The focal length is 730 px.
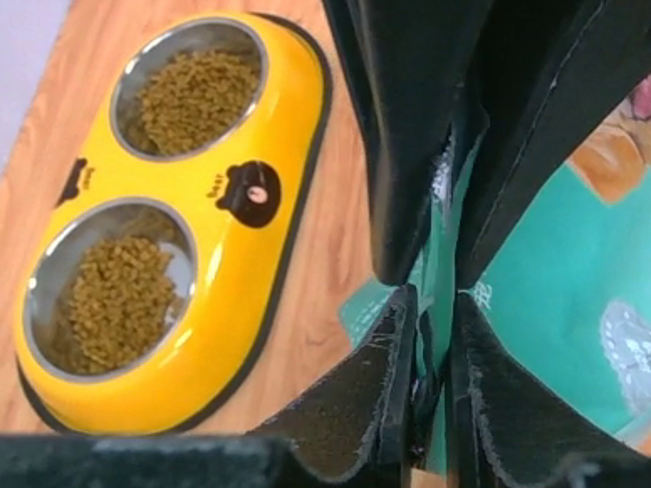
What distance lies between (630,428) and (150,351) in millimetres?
369

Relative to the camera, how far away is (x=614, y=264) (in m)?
0.21

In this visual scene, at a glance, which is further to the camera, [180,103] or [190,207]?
[180,103]

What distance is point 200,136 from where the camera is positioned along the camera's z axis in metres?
0.61

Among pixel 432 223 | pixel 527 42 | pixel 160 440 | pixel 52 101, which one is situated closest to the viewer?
pixel 160 440

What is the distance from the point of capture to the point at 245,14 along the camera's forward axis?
61.3 centimetres

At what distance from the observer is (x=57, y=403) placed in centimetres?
53.6

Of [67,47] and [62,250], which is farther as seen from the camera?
[67,47]

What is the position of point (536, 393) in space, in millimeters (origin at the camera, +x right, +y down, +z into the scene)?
(27, 19, 91)

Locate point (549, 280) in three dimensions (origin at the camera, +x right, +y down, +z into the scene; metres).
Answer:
(0.062, 0.010, 0.194)

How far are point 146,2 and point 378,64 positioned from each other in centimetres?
68.8

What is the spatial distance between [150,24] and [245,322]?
34.5 cm

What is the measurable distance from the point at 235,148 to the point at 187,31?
144mm

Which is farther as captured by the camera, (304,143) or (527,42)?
(304,143)

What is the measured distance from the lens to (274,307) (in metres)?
0.54

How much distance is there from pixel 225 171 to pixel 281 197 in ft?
0.14

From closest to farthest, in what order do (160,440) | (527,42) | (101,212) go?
(160,440) → (527,42) → (101,212)

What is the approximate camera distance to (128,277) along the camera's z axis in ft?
1.90

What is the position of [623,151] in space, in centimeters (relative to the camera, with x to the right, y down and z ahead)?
(9.9, -3.1, 23.0)

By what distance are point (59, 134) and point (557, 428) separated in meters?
0.68

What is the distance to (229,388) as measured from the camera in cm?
52.3

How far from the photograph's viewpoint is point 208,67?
629mm

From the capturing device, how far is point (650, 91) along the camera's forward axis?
0.846 ft
